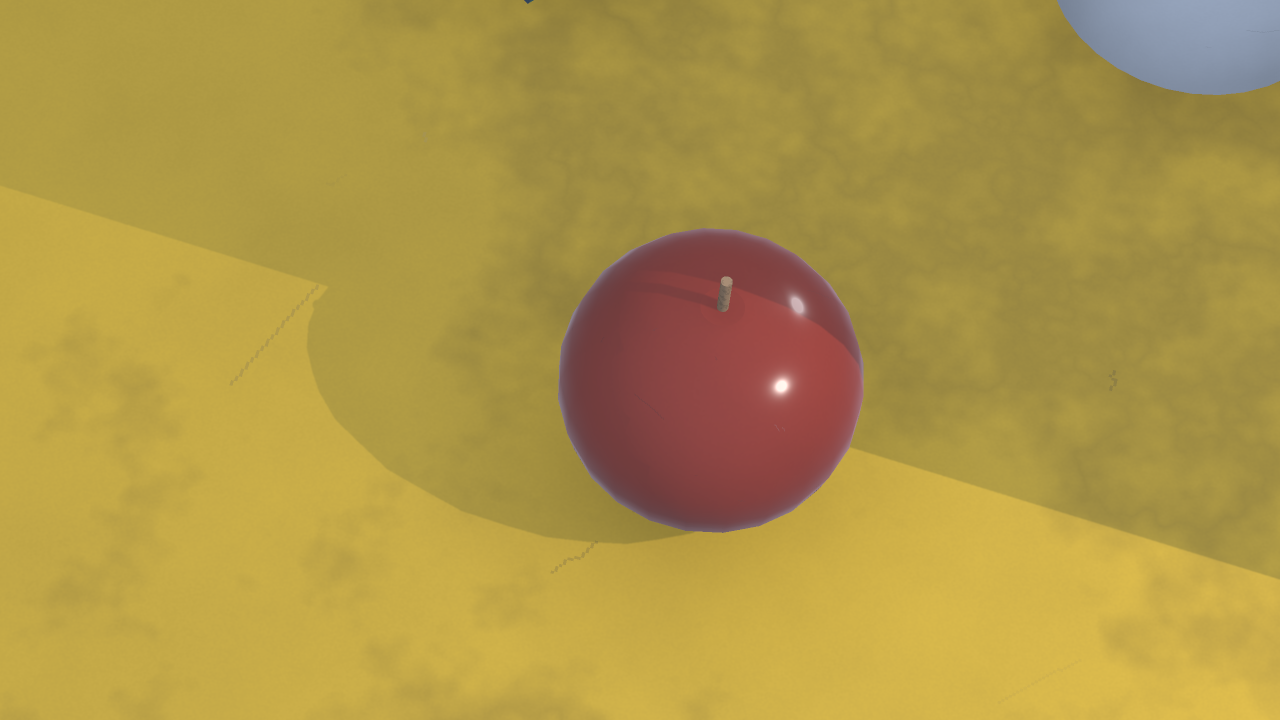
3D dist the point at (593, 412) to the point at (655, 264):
34 mm
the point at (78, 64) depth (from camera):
1036 mm
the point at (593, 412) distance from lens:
947 mm
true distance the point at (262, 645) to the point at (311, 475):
43 mm
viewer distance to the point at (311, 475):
984 mm
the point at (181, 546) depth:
973 mm
